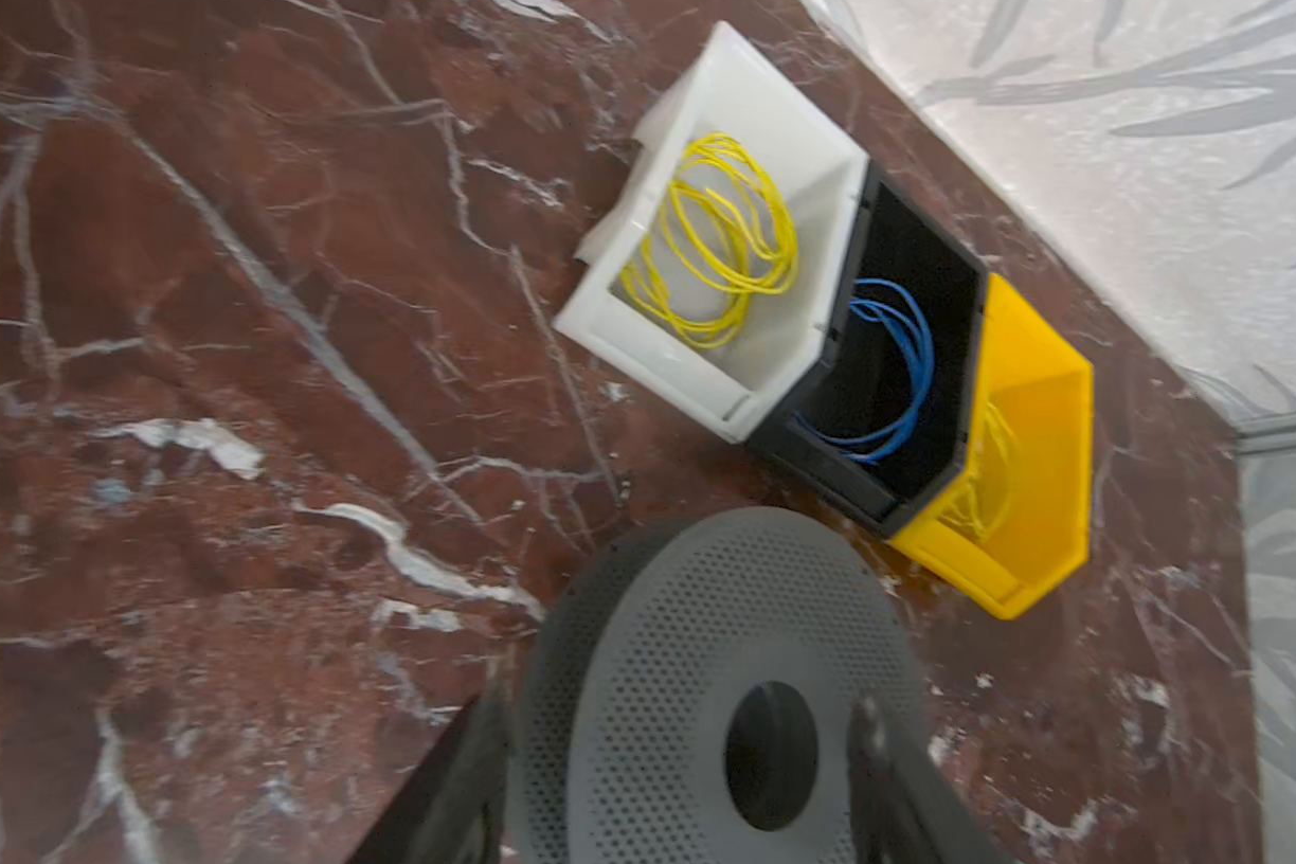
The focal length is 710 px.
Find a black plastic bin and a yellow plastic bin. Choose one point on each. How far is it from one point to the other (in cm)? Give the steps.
Black plastic bin: at (853, 392), depth ≈ 49.0 cm
Yellow plastic bin: at (1002, 533), depth ≈ 50.6 cm
Gap in the image plane ≈ 14.5 cm
Depth gap = 50.6 - 49.0 = 1.6 cm
Total distance = √(gap in the image plane² + depth gap²) = √(14.5² + 1.6²) = 14.6 cm
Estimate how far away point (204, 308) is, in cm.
29.7
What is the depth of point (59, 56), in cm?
29.2
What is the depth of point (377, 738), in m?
0.292
